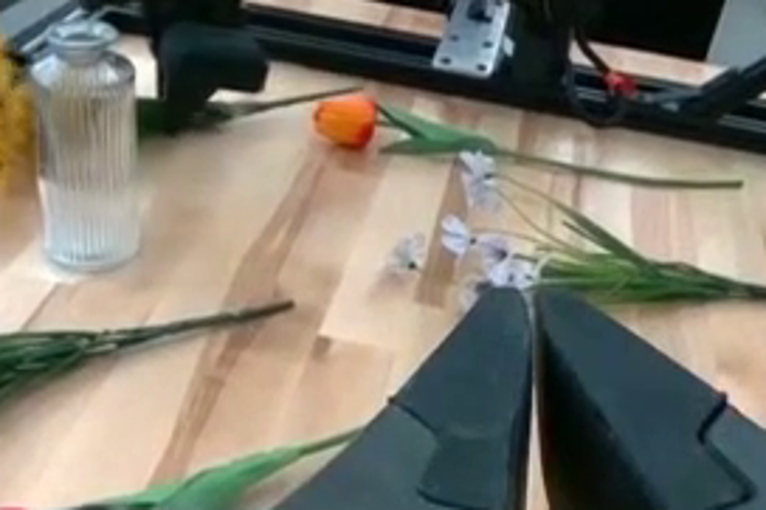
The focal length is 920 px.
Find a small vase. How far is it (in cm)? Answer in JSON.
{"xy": [83, 74], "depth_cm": 45.9}
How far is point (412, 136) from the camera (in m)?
0.679
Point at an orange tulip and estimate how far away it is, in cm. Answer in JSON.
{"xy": [344, 116], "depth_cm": 65.3}
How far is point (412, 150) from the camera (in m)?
0.674
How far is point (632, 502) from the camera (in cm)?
6.7
